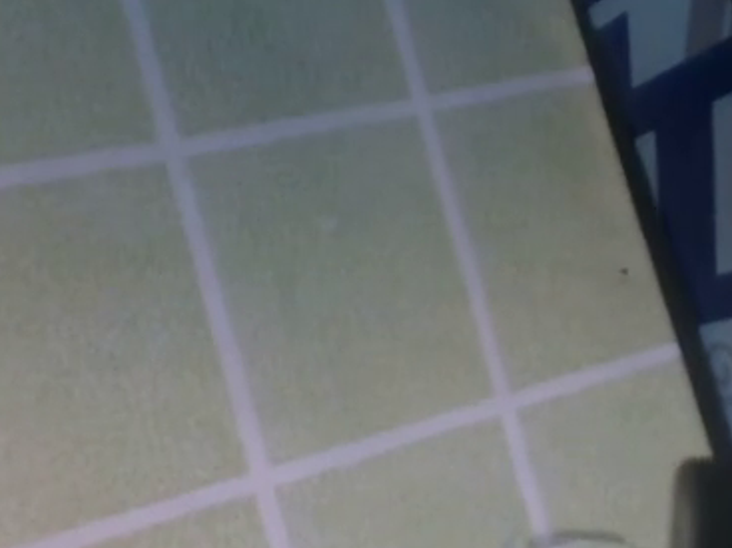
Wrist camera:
From the viewpoint of this photo, the spot at (340, 94) is 0.184 metres away.
Comparing how far the spot at (278, 455) and the spot at (683, 277) are from the camera, the farther is the spot at (683, 277).
The range from the camera to the spot at (693, 146) is 0.191 metres.
The spot at (268, 180) and the spot at (683, 277) sit about 0.071 metres from each other.
The spot at (441, 365) appears at a camera distance of 0.183 metres.
The actual distance between the spot at (441, 365) and the spot at (278, 455) is close to 0.029 metres.
The camera's distance to the spot at (268, 180) comes out to 0.178 metres.
The spot at (625, 180) appears at a camera distance of 0.201 metres.
